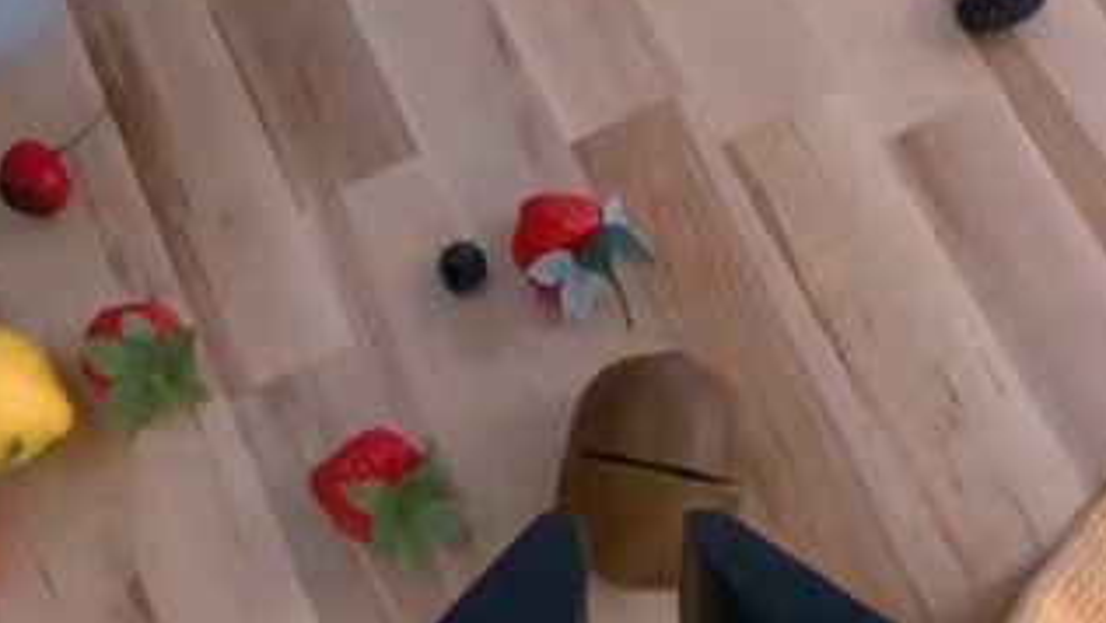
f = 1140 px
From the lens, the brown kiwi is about 11.7 inches away.
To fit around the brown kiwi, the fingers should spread 1.9 inches.
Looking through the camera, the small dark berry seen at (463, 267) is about 13.8 inches away.
